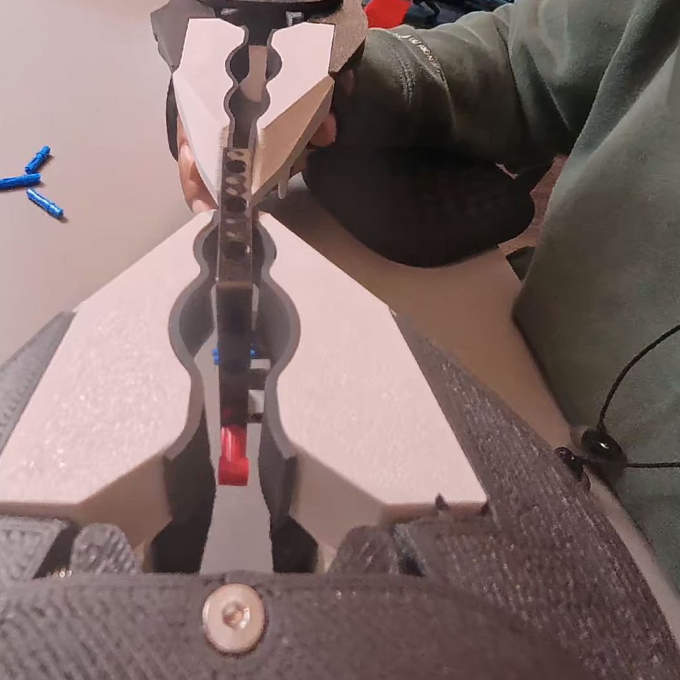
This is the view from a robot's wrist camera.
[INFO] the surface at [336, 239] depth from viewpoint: 326 millimetres
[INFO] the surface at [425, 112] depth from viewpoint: 383 millimetres
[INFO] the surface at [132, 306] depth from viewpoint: 92 millimetres
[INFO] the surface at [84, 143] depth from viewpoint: 286 millimetres
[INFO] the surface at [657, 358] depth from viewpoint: 262 millimetres
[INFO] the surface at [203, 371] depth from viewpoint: 230 millimetres
